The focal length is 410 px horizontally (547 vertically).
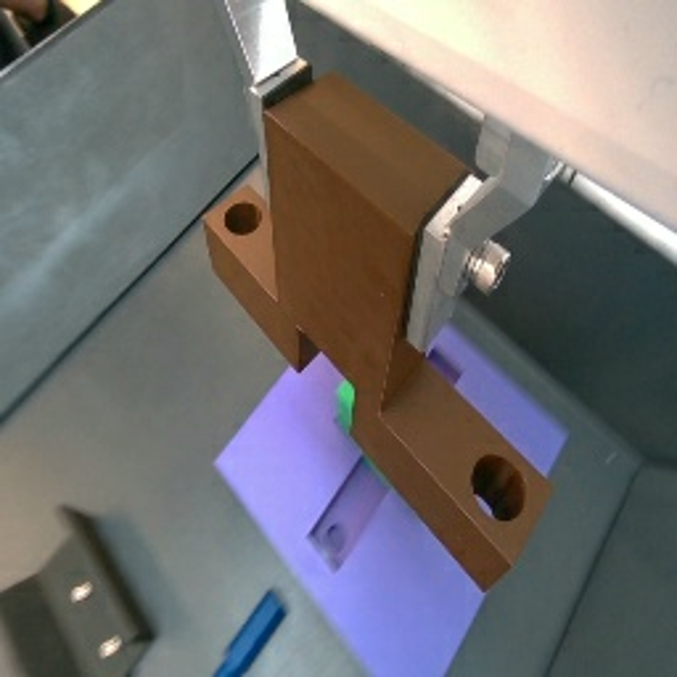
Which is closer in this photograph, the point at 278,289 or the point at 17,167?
the point at 278,289

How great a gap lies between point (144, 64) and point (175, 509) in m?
0.40

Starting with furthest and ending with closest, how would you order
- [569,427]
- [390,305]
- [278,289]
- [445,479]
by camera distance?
[569,427], [278,289], [445,479], [390,305]

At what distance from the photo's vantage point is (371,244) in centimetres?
12.0

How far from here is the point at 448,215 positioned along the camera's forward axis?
111 mm

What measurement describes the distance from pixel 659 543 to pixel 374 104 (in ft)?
1.30

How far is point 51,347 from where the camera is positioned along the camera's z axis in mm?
479

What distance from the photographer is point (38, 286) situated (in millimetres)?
469

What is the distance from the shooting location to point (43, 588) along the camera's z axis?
395 millimetres

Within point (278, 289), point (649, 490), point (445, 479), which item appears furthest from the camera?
point (649, 490)

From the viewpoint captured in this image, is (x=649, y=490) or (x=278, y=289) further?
(x=649, y=490)

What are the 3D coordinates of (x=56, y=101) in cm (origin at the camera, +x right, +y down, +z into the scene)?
(-31.4, -20.3, 46.8)

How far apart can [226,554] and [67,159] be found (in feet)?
1.25

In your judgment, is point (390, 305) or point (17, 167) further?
point (17, 167)

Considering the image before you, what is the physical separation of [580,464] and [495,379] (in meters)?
0.12

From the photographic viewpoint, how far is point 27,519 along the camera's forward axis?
0.43m

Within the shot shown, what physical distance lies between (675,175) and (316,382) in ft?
1.17

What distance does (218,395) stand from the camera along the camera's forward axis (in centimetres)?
46.3

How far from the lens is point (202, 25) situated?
53.6 centimetres

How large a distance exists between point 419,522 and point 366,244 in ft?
0.92

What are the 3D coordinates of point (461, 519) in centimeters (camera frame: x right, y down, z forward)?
(4.8, 5.0, 15.0)

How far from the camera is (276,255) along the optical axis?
16.6 cm

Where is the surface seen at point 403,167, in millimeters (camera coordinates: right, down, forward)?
(21, -37, 120)
